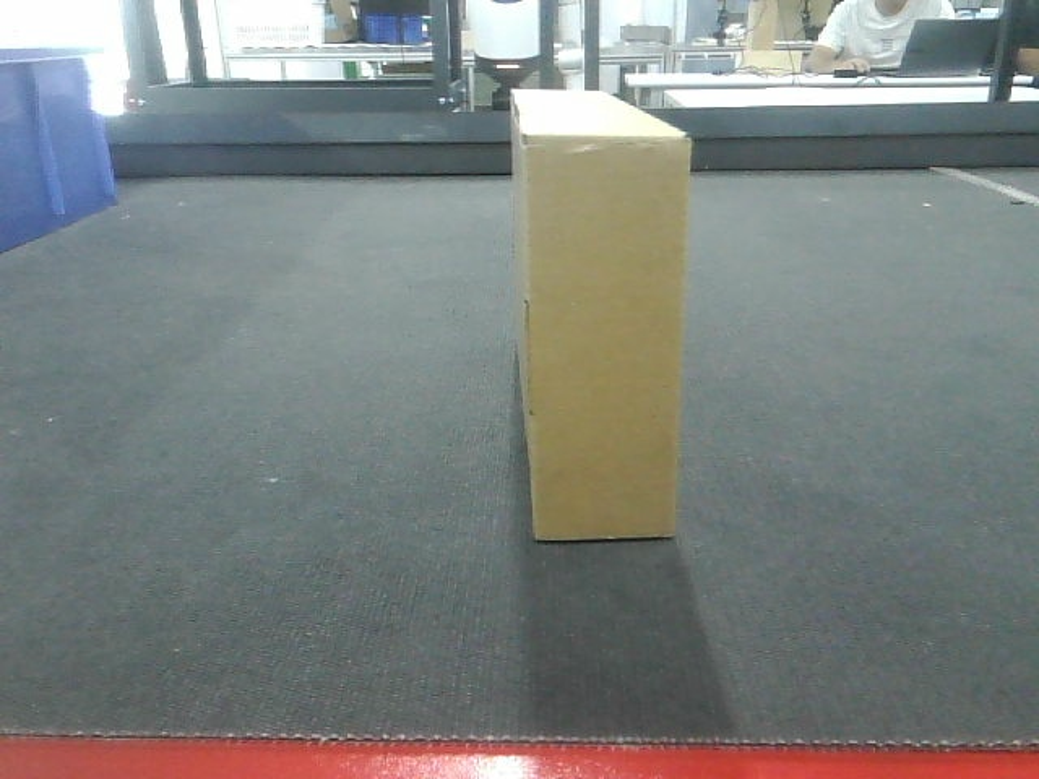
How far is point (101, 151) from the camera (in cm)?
87.8
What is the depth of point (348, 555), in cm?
31.4
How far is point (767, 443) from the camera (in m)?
0.39
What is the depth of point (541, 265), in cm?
26.8
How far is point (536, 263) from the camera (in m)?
0.27
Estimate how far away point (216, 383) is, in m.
0.48
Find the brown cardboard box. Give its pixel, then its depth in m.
(603, 176), 0.256 m
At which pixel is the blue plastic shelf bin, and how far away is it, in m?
(57, 159), 0.802 m
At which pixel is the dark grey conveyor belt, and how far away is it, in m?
(265, 438), 0.407 m
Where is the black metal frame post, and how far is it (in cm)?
(445, 96), 175.2 cm
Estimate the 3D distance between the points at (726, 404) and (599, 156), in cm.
21.1
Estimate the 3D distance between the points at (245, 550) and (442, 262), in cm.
43.9
